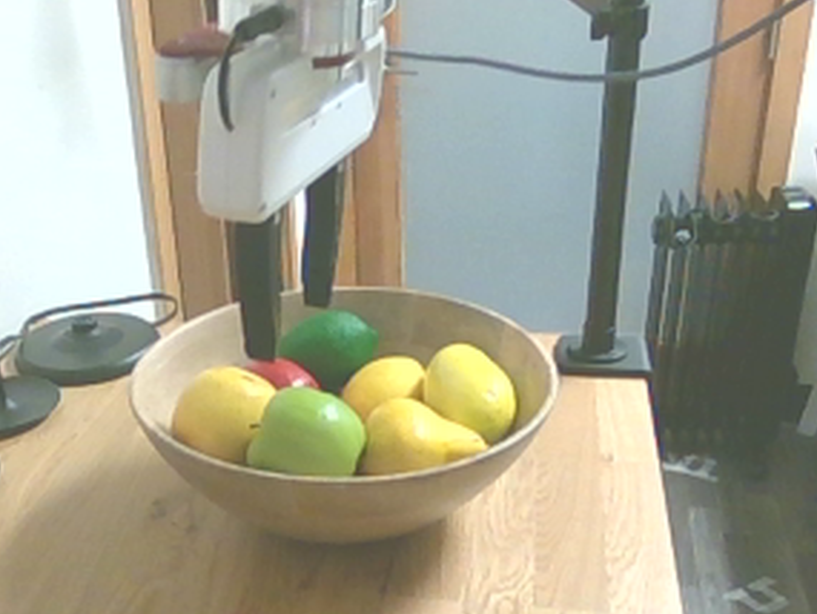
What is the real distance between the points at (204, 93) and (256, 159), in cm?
4.1
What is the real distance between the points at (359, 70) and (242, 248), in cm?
14.6
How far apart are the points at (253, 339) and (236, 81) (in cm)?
16.5
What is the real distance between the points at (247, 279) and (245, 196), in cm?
8.0
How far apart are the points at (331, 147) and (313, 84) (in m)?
0.047
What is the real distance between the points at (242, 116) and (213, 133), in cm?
1.8
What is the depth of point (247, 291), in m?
0.645
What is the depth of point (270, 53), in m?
0.579
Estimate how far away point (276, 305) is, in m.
0.643
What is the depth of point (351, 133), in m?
0.682
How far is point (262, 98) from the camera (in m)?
0.549
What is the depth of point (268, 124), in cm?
55.9
